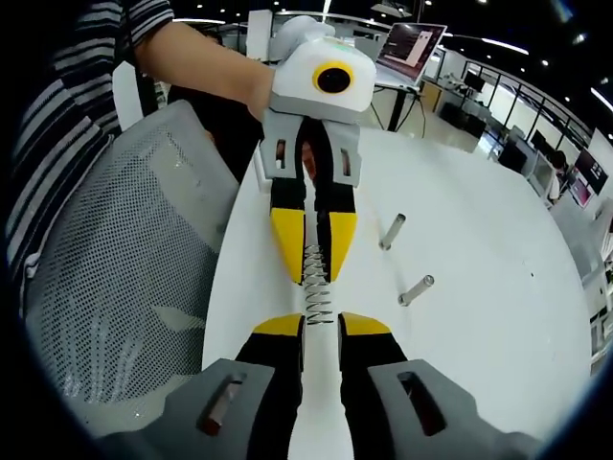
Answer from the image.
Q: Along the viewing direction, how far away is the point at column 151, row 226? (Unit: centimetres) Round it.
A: Roughly 17 centimetres.
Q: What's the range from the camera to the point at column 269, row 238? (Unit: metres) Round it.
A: Looks like 0.25 metres.
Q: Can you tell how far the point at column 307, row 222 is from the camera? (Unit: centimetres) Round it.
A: 28 centimetres from the camera.
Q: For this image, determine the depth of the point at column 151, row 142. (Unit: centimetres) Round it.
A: It's about 16 centimetres away.
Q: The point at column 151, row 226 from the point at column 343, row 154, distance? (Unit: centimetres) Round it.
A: I get 21 centimetres.
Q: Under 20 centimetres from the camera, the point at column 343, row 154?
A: Yes.
